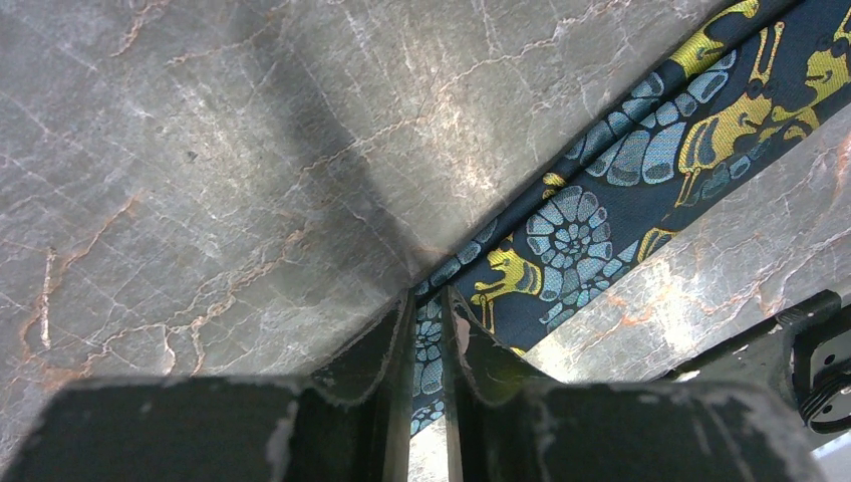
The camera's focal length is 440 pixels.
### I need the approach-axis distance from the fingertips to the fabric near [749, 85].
~4.8 cm

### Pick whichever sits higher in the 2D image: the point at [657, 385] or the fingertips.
The fingertips

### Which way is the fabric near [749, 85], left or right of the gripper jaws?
Right

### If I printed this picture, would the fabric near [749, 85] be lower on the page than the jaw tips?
No

